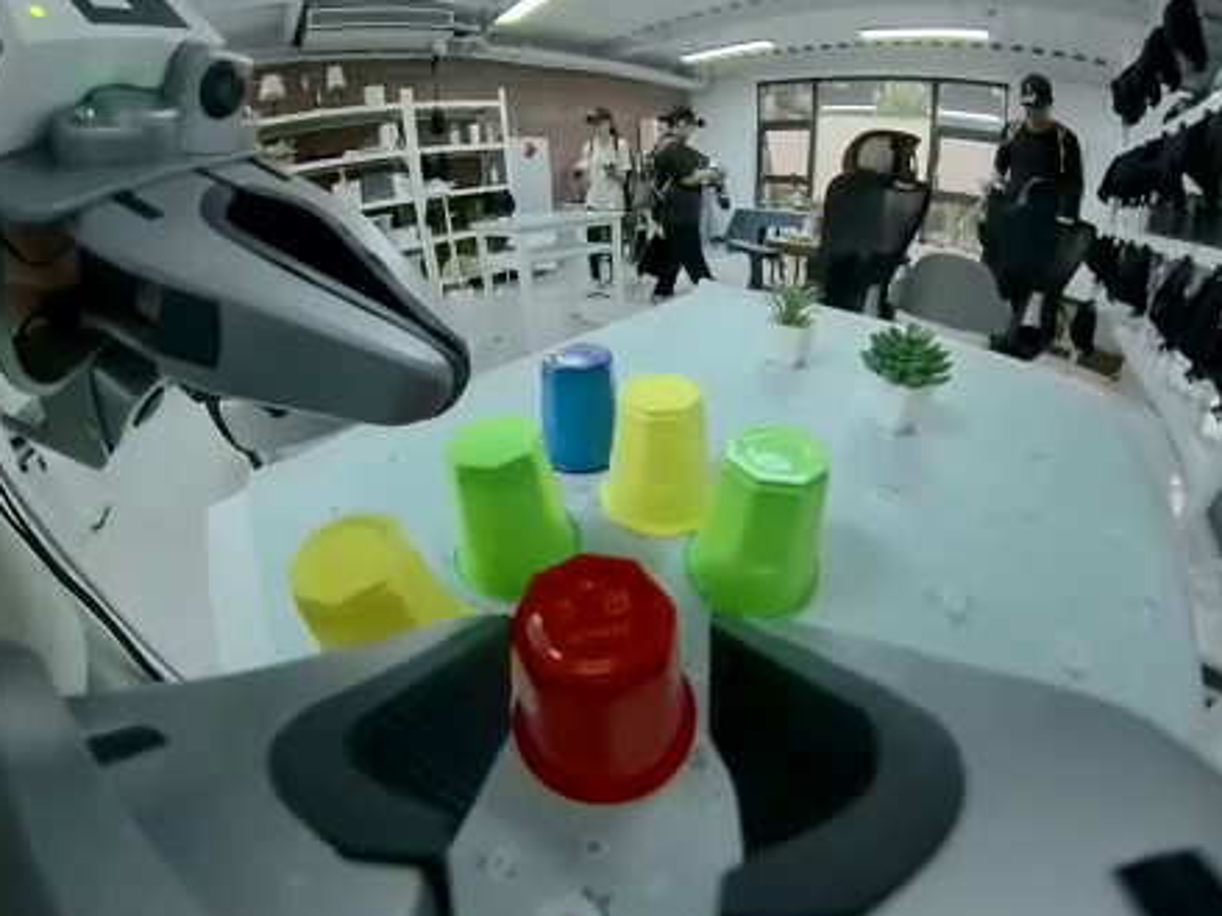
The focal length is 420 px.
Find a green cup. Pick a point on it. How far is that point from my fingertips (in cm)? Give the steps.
Where the fingertips would meet: pixel (581, 608), depth ≈ 10.7 cm
Green cup: pixel (755, 549), depth ≈ 17.4 cm
Ahead = object depth − fingertip depth = 17.4 − 10.7 = 6.7 cm
Right of the fingertips ≈ 7.2 cm
Down from the fingertips ≈ 0.8 cm
Total distance = √(ahead² + right² + down²) = √(6.7² + 7.2² + 0.8²) = 9.9 cm
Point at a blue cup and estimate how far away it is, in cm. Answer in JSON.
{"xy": [574, 374], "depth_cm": 26.5}
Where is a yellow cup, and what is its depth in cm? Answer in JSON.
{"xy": [655, 488], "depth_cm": 22.9}
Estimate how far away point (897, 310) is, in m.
1.45
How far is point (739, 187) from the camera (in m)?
5.36
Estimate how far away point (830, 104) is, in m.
4.26
